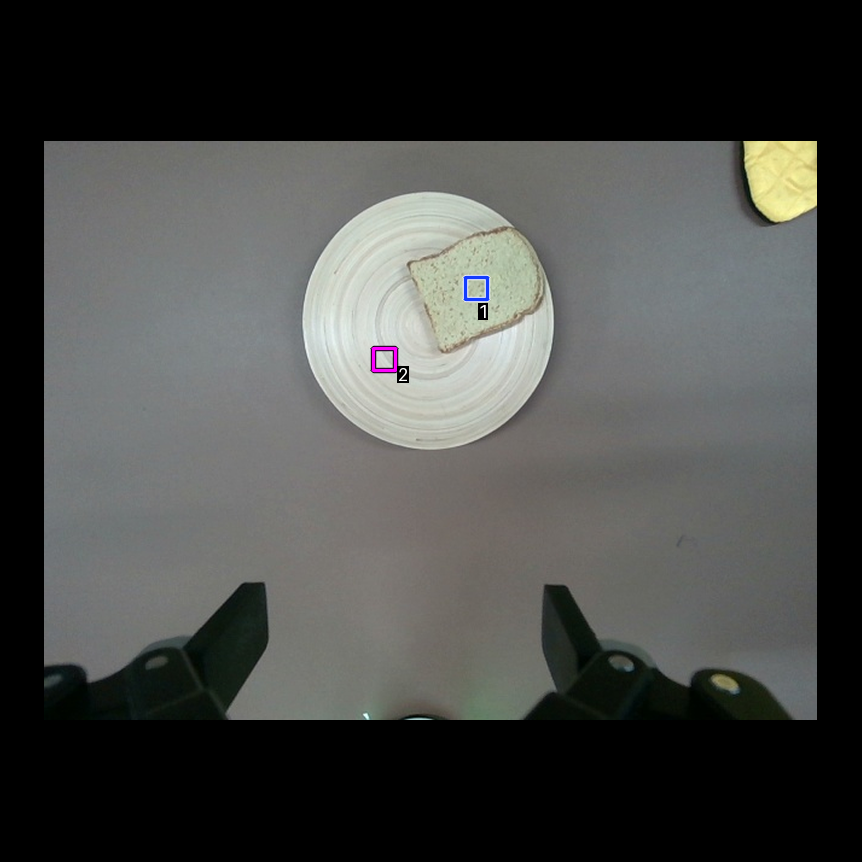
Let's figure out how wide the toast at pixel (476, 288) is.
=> About 0.14 m, judging by the image.
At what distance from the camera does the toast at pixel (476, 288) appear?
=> Estimated at 0.55 m.
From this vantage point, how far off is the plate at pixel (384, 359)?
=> The depth is 0.60 m.
